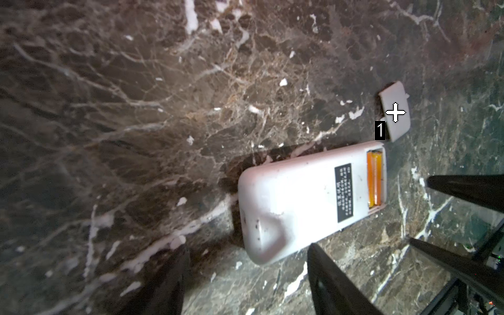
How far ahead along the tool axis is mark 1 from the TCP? about 10.5 cm
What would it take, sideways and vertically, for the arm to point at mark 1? right by 14.6 cm, up by 4.4 cm
